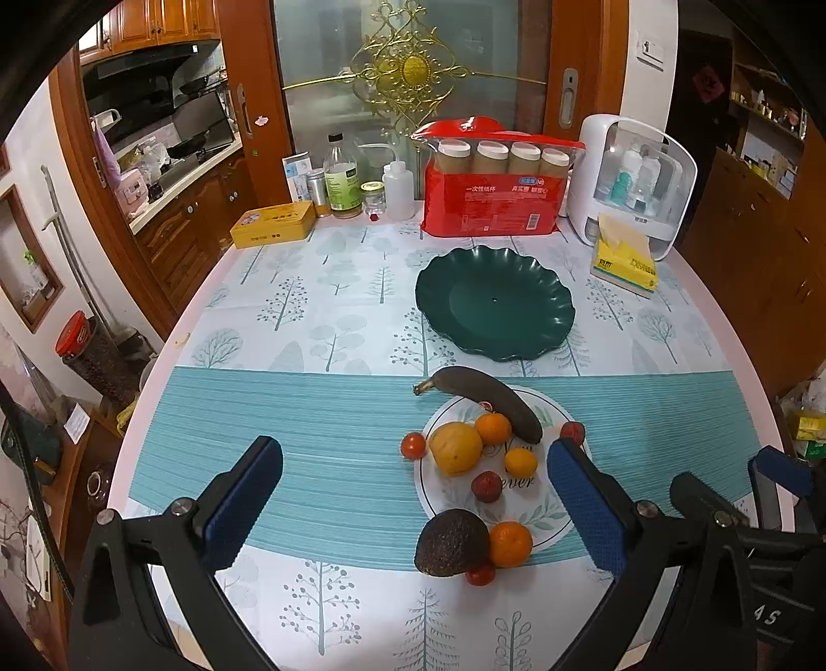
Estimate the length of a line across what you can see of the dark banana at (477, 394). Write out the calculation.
Physical size ≈ 13.4 cm
Edges: (431, 375), (539, 421)
Size in pixels = √((539 − 431)² + (421 − 375)²) = 117 px
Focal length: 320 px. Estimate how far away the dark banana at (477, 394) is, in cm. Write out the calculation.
Depth = focal length × physical size ÷ size in pixels = 320 × 13.4 ÷ 117 = 36.6 cm
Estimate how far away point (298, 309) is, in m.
0.481
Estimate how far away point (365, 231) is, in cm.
62.6
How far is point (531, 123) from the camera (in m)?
0.572
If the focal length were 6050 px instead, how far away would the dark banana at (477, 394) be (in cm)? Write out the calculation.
Depth = focal length × physical size ÷ size in pixels = 6050 × 13.4 ÷ 117 = 692.9 cm
